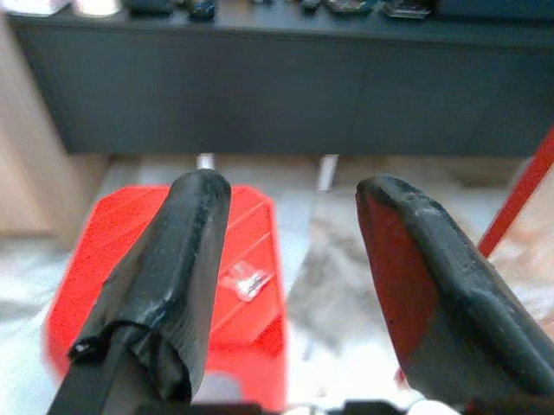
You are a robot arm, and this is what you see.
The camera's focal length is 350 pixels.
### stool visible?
Yep

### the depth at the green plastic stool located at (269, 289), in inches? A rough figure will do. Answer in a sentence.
This image doesn't seem to have a green plastic stool in it.

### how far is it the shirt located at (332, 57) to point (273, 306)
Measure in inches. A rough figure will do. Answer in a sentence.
I don't see any shirt in this image.

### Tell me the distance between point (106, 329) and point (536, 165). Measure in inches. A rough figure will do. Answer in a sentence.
distance from point (106, 329) to point (536, 165) is roughly 13 inches

